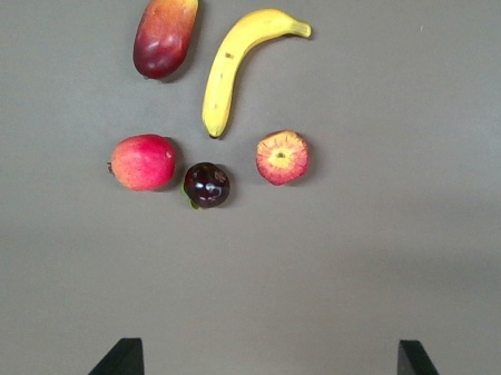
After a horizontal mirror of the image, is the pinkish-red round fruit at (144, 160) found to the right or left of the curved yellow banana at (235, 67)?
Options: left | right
right
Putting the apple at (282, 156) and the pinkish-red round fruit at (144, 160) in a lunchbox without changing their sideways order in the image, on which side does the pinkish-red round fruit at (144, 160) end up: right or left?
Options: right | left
left
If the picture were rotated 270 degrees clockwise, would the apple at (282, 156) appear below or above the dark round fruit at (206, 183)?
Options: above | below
above
